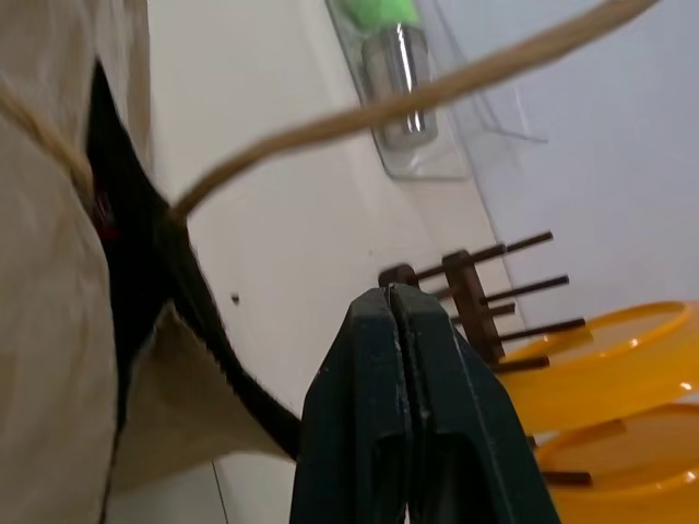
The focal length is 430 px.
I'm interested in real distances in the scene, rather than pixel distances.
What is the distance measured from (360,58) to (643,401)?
0.362 metres

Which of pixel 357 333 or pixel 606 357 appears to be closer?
pixel 357 333

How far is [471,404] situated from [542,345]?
27.7 centimetres

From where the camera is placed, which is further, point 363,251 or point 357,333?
point 363,251

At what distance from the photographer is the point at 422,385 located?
0.064m

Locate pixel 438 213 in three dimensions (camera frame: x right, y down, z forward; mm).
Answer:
(102, -54, 470)

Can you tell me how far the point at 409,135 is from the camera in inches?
16.52

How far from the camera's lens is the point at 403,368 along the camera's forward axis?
6.7 cm

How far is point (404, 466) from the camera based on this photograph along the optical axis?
0.197 feet

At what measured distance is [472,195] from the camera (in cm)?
54.6

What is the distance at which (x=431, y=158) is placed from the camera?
0.492 metres

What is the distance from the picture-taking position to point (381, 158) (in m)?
0.407

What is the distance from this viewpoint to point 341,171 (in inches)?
14.24

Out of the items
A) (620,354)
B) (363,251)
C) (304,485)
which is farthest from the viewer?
(363,251)

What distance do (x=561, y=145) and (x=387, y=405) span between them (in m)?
0.481

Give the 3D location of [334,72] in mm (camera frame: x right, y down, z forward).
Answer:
(-10, -178, 400)

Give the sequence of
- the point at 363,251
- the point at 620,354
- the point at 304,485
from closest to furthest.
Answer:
the point at 304,485 < the point at 620,354 < the point at 363,251

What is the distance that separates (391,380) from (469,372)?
0.48 inches

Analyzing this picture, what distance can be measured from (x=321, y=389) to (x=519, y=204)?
18.66 inches

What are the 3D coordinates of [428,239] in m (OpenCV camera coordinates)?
(0.084, -0.023, 0.434)

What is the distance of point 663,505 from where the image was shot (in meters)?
0.210

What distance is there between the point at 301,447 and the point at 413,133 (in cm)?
40.1
